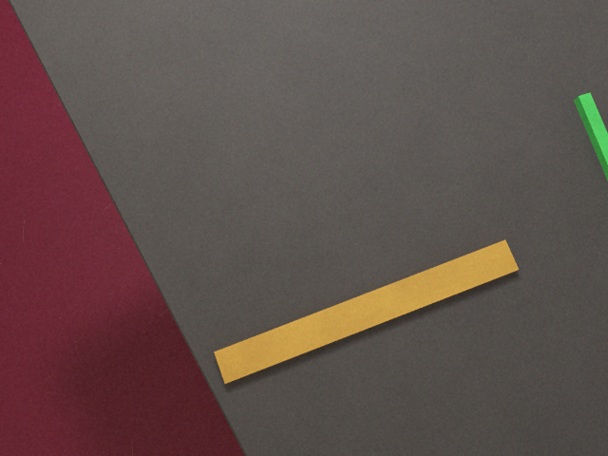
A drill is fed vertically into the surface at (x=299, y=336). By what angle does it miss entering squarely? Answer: About 0 deg.
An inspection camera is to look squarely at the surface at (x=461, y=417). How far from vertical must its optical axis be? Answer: About 0 deg.
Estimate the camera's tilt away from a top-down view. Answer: About 11 deg.
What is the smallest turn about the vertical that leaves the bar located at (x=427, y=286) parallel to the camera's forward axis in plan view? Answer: About 73 deg.
